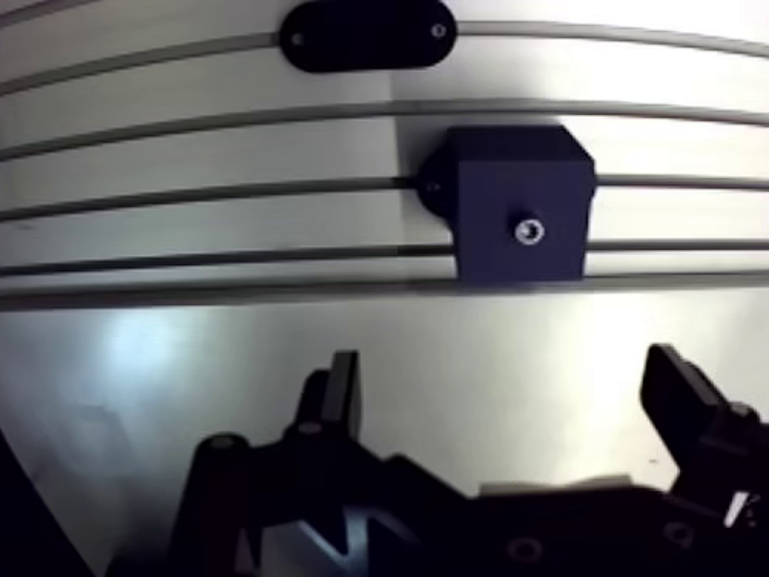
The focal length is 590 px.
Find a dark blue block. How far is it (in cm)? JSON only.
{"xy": [513, 200], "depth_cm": 31.1}
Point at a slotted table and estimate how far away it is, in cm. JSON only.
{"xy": [137, 168], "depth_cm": 37.2}
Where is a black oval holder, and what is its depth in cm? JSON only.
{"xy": [366, 31], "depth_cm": 31.9}
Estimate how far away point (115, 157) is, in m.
0.367
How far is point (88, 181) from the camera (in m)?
0.377
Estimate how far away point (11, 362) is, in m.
0.452
